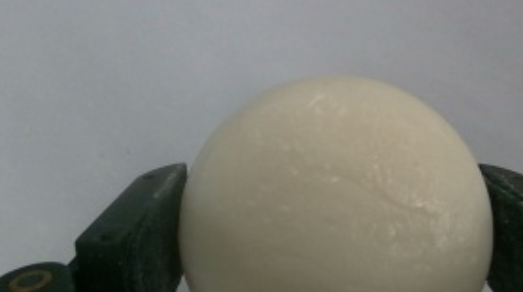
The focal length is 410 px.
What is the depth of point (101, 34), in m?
0.142
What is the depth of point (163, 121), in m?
0.138
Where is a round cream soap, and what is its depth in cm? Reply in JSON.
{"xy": [337, 211], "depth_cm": 7.3}
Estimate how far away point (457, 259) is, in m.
0.075
